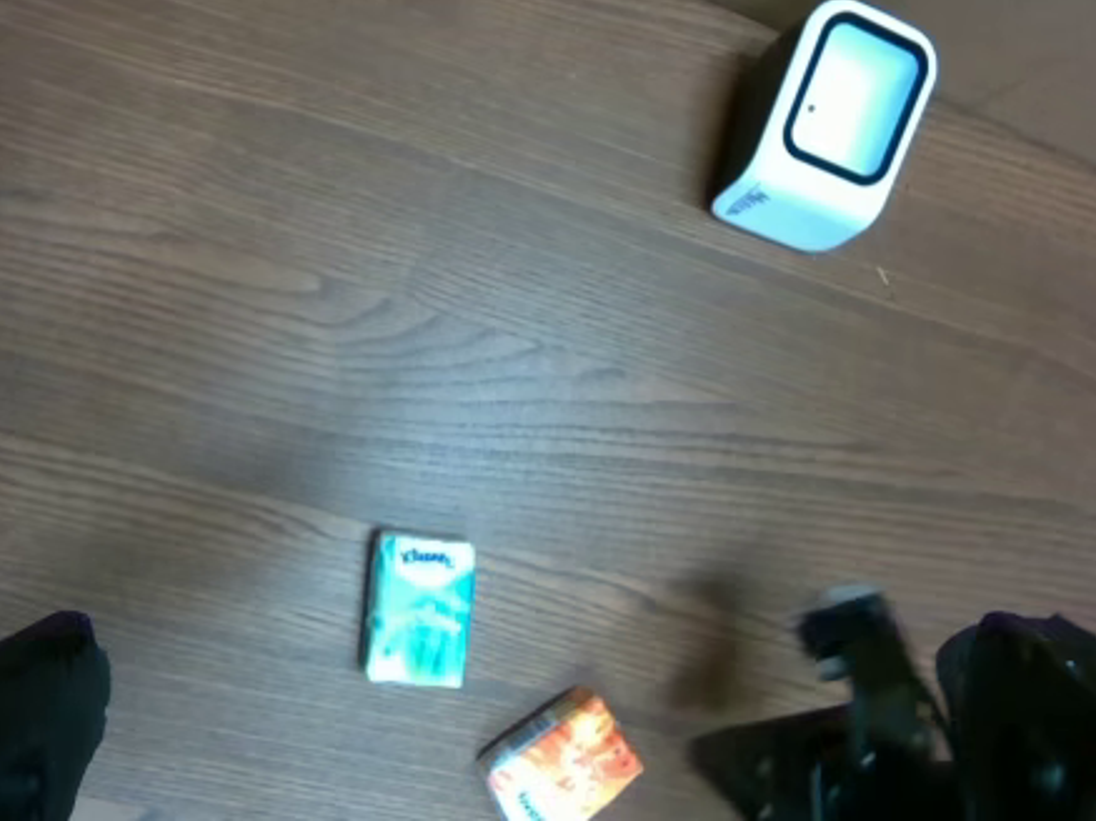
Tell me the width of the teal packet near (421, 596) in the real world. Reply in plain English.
The physical width of the teal packet near (421, 596) comes out to 0.052 m.
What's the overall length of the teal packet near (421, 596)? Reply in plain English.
At full length, the teal packet near (421, 596) measures close to 0.074 m.
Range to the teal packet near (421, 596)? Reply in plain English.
Seen from the camera, the teal packet near (421, 596) lies at a depth of 0.419 m.
